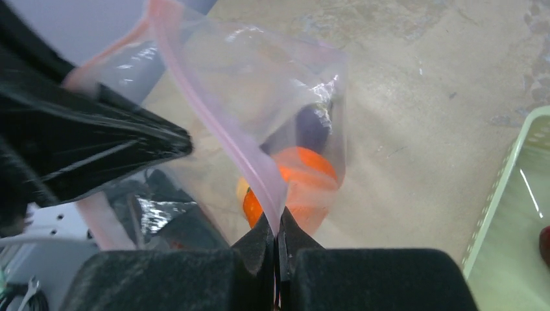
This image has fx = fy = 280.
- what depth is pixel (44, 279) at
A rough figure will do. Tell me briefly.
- Maybe 610 millimetres.
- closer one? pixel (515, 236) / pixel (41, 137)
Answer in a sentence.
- Pixel (41, 137) is closest.
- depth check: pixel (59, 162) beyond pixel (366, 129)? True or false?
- false
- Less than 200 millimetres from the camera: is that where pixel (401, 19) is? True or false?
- false
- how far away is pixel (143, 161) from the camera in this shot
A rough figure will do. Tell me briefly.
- 172 millimetres, roughly.
